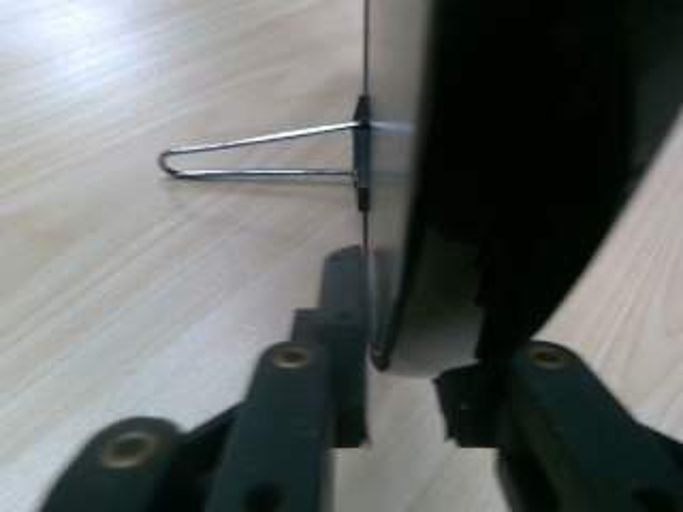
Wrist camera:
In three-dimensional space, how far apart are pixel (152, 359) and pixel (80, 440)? 27 mm.
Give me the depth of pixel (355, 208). 175 mm.
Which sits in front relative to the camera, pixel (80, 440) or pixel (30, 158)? Pixel (80, 440).
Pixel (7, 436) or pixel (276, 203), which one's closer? Pixel (7, 436).
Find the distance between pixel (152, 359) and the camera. 135 mm.
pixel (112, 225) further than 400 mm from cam No.
